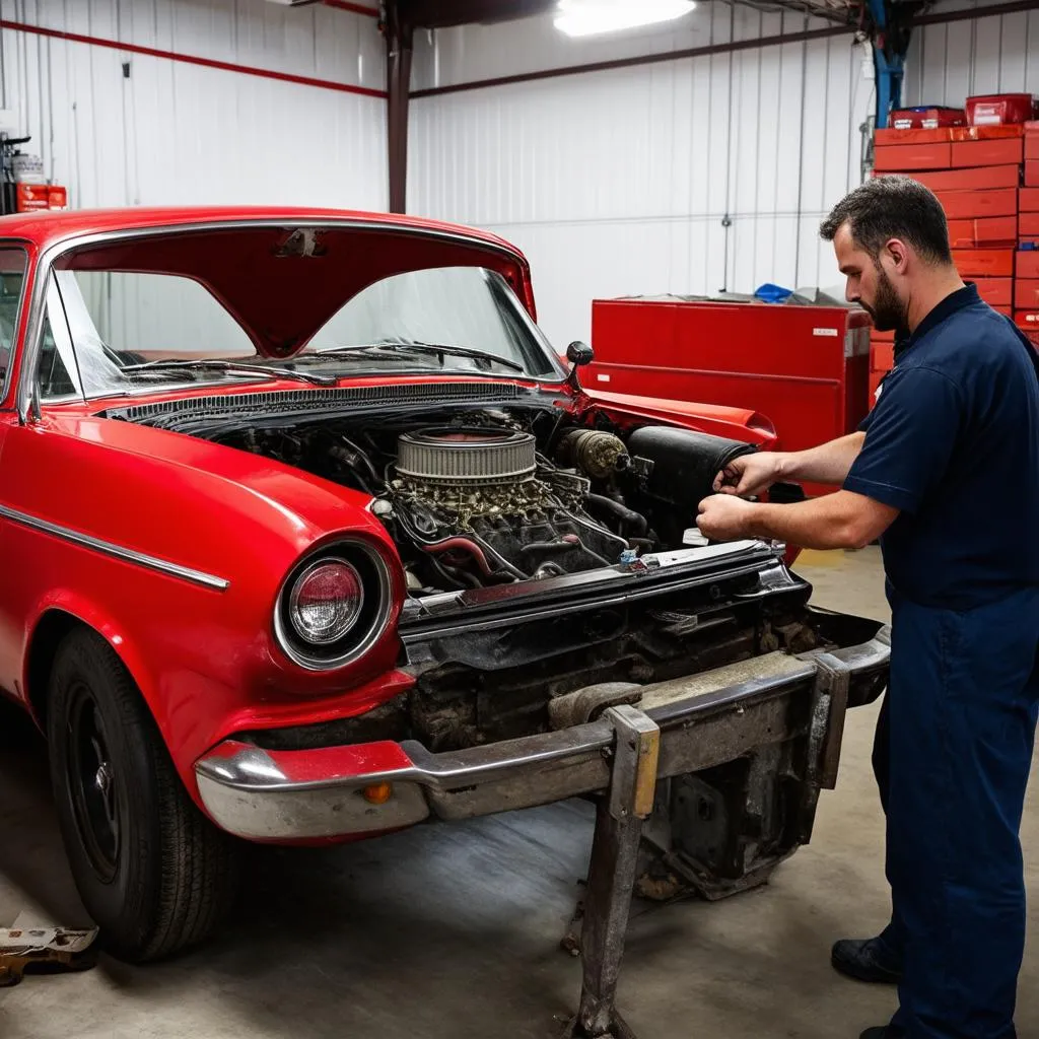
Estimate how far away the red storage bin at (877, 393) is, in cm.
778.1
